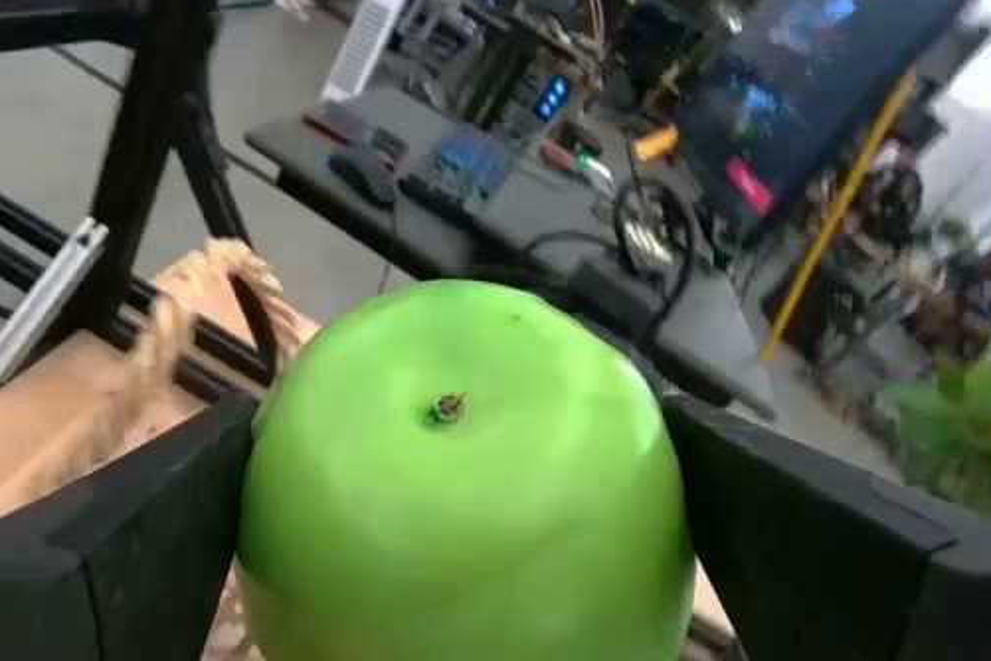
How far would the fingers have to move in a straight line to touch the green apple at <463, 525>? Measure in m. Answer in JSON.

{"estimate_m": 0.034}

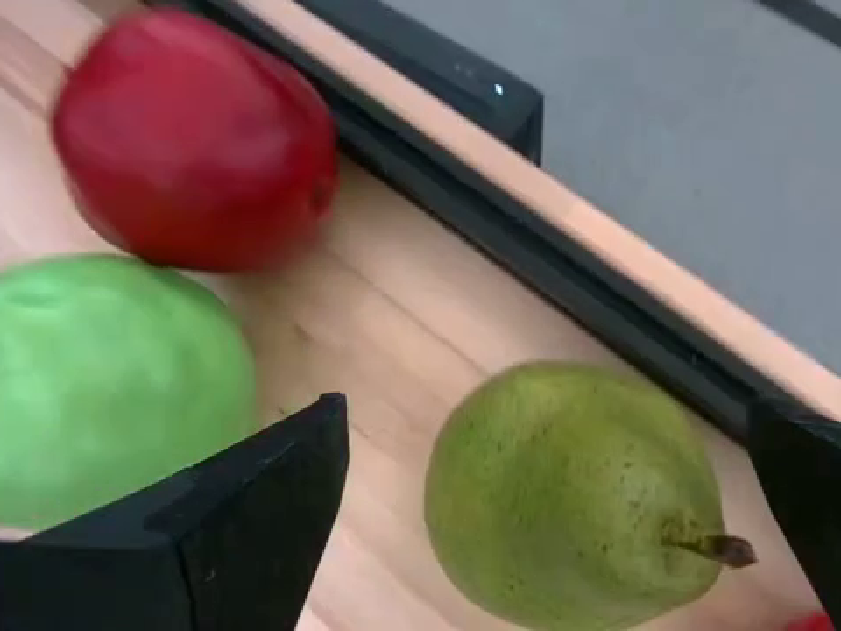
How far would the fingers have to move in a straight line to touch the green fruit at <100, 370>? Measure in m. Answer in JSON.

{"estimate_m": 0.114}

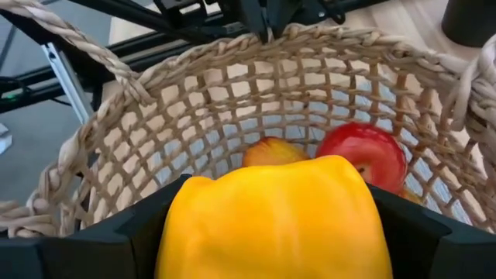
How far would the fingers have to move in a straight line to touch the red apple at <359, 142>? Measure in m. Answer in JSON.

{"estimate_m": 0.138}

